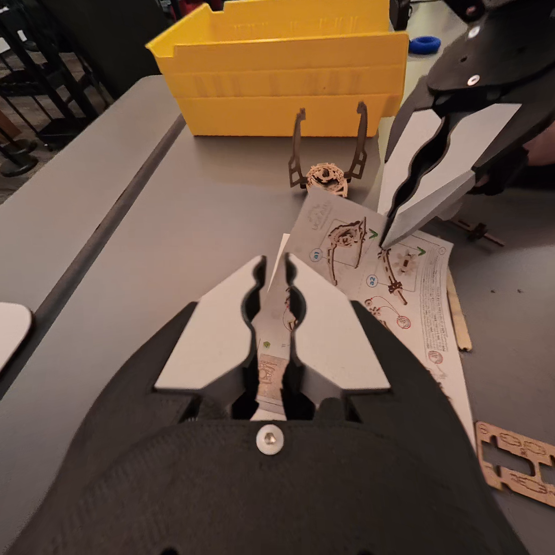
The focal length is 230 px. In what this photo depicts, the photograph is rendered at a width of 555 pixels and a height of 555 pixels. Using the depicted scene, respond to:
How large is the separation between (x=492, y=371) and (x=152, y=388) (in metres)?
0.202

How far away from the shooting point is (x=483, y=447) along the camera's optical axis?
13.4 cm

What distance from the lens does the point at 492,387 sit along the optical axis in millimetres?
149

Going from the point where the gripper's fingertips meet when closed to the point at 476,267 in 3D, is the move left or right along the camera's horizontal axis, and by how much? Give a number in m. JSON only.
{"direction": "right", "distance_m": 0.169}

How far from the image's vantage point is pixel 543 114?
0.122 m

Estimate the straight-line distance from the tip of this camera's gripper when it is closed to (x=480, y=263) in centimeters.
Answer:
18.0

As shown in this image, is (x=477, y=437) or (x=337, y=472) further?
(x=477, y=437)

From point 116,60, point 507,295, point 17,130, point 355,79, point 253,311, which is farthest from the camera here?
point 17,130

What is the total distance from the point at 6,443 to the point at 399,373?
0.794ft

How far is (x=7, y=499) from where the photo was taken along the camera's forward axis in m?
0.136

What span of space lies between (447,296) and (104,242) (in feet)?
1.074

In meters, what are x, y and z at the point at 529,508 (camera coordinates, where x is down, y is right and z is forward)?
(0.119, 0.129, 0.119)

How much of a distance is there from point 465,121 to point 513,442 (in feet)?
0.631

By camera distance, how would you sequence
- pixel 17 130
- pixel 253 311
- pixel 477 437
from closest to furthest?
pixel 253 311
pixel 477 437
pixel 17 130

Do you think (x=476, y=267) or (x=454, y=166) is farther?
(x=476, y=267)

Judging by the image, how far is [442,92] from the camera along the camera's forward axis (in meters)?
0.160

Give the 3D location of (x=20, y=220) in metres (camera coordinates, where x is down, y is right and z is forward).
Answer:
(-0.067, -0.304, 0.275)

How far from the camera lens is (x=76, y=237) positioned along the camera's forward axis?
253 millimetres

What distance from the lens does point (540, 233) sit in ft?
0.692

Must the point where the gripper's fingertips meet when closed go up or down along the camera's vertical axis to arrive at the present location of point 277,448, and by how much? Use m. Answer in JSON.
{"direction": "down", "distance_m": 0.052}

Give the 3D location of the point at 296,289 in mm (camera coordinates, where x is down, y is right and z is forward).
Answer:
(5, 8, 102)

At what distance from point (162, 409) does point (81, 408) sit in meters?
0.156

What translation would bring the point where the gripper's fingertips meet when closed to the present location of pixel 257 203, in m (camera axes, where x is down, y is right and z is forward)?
(-0.068, -0.022, 0.108)

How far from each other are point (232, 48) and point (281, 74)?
5.7cm

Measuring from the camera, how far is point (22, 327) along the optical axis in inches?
7.59

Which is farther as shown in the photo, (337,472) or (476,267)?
(476,267)

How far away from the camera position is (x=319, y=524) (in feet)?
0.130
